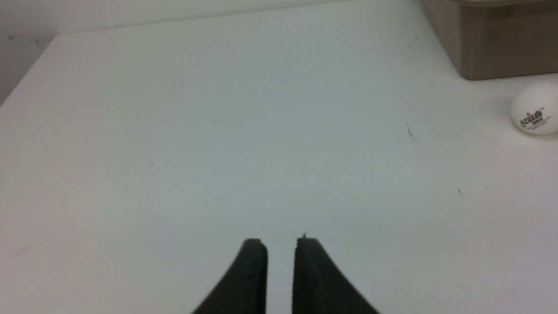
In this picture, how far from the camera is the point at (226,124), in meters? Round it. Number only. 0.39
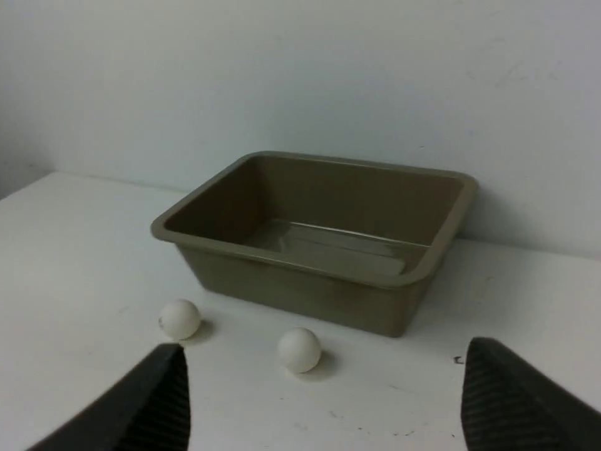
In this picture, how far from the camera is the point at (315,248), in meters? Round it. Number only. 0.71
